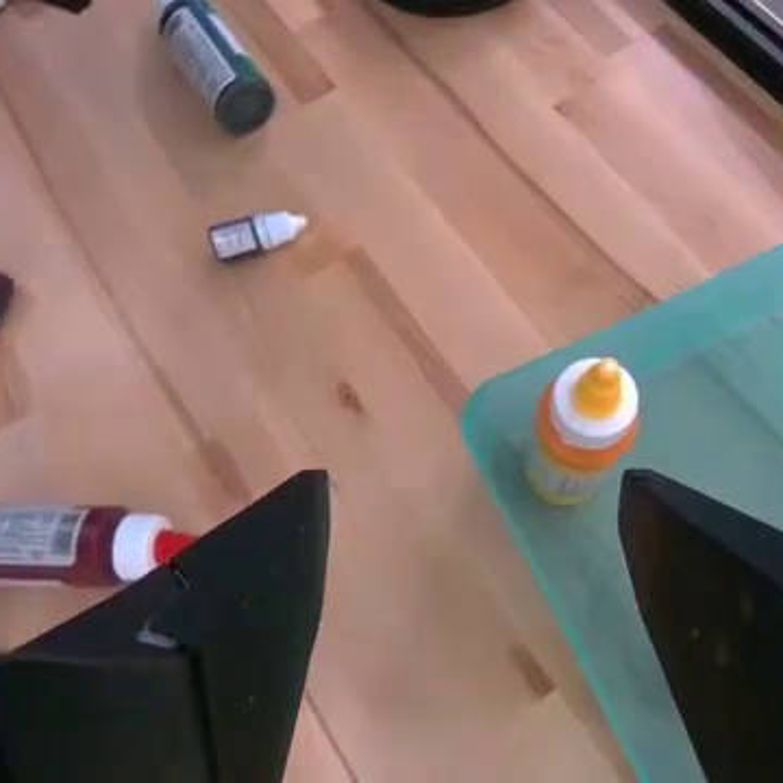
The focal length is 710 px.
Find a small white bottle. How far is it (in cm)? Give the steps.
Position in the image: (259, 231)
Edges: (211, 246), (308, 220)
Apparent size = sqrt((308 - 211)^2 + (246 - 220)^2) = 100 px
Real size ≈ 5.1 cm
Distance = focal length * real size / apparent size = 710 * 5.1 / 100 = 36.2 cm
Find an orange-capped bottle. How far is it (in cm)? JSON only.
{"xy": [588, 405], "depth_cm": 22.2}
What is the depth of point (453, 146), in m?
0.385
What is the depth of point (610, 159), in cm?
37.5
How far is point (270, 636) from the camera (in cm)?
7.5
